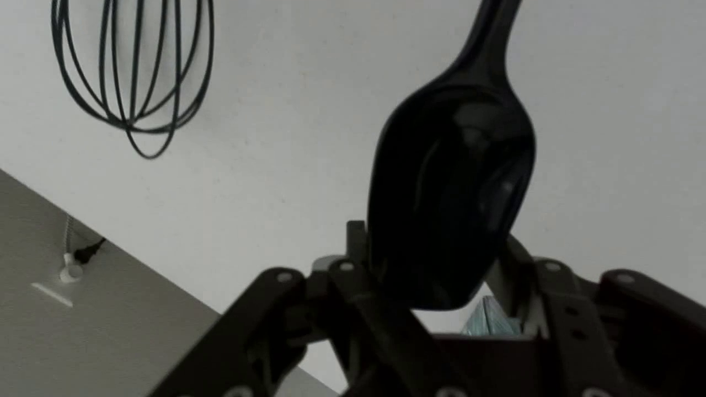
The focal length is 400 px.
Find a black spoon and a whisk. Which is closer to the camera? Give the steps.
Black spoon: pixel (454, 156), depth ~ 12.4 cm
Whisk: pixel (123, 120), depth ~ 22.0 cm
Depths: 12.4 < 22.0
Answer: black spoon
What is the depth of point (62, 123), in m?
0.228
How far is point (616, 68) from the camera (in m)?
0.201
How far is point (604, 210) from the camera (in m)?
0.266
